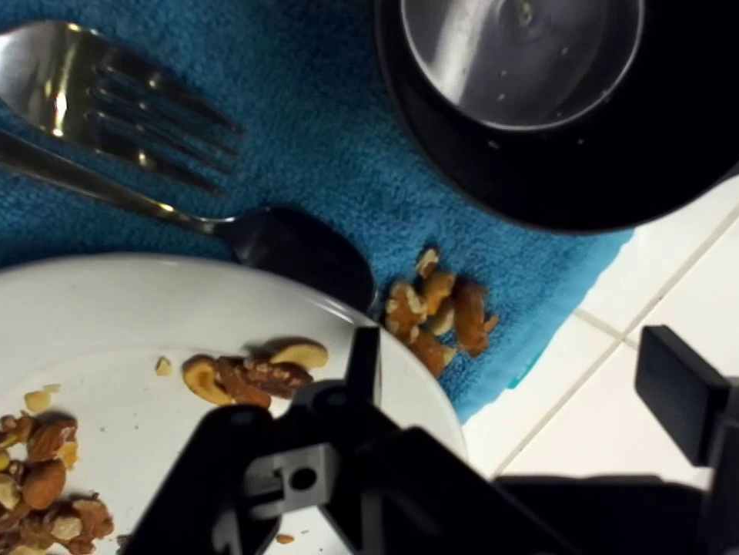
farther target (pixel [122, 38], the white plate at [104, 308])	The white plate at [104, 308]
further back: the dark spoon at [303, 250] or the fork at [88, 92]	The dark spoon
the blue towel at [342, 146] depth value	16.6 cm
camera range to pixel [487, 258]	18.5 cm
